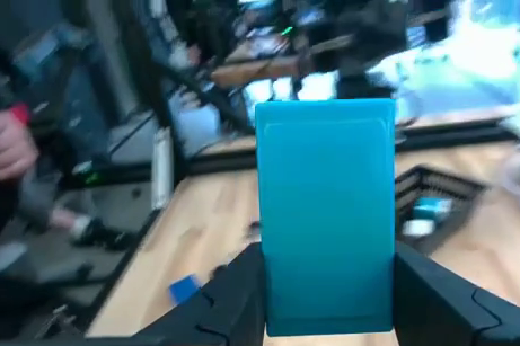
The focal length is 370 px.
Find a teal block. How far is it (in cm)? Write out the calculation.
Position in the image: (327, 214)
Endpoints: (325, 101), (332, 334)
Apparent span = √((332 - 325)² + (334 - 101)²) = 233 px
True span ≈ 6.4 cm
Distance from the camera = focal length × true span / apparent span = 370 × 6.4 / 233 = 10.2 cm
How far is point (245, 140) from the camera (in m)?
0.85
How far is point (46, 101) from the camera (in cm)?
68.1
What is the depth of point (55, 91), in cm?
70.2
